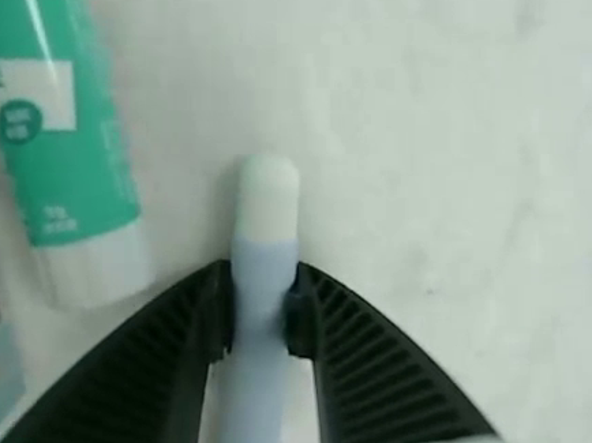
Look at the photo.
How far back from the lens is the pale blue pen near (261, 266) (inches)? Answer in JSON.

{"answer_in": 5.2}

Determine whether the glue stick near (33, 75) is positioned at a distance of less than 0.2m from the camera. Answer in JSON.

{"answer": true}

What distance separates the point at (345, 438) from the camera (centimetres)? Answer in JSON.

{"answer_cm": 8.8}

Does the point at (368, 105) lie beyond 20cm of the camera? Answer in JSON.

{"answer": false}

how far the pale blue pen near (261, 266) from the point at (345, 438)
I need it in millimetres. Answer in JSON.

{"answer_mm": 51}

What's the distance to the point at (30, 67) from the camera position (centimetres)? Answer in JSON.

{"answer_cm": 11.6}

